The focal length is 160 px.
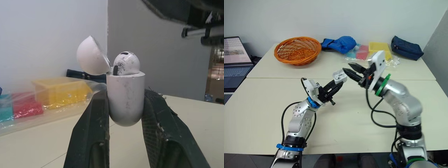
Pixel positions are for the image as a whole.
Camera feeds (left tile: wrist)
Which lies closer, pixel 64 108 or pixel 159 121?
pixel 159 121

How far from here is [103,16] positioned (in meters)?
0.882

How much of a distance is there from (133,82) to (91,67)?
23 millimetres

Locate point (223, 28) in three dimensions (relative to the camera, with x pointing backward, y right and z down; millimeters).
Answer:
(-114, 84, -42)

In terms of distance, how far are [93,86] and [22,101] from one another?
236 millimetres

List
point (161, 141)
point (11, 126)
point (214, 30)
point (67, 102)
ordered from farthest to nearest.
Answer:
point (67, 102), point (11, 126), point (214, 30), point (161, 141)

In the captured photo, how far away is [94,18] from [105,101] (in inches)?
33.36

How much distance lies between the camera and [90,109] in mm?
74

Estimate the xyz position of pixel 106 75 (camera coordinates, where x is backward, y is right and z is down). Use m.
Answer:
(-0.081, -0.003, -0.004)

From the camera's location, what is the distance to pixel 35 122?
14.54 inches

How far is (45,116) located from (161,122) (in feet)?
1.300

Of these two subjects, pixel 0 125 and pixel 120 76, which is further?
pixel 0 125

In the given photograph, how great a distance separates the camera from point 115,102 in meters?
0.078

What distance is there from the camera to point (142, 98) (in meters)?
0.080

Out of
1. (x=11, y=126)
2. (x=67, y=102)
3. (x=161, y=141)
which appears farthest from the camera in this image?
(x=67, y=102)

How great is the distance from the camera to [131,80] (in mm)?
74

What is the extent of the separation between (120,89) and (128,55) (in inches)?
0.71

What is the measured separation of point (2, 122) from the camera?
360 millimetres

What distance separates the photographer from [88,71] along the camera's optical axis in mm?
82

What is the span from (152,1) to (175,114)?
0.071 meters

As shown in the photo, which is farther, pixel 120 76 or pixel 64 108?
pixel 64 108

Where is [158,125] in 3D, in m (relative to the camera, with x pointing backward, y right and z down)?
(-0.063, 0.019, 0.017)

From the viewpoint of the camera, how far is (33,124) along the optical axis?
359mm
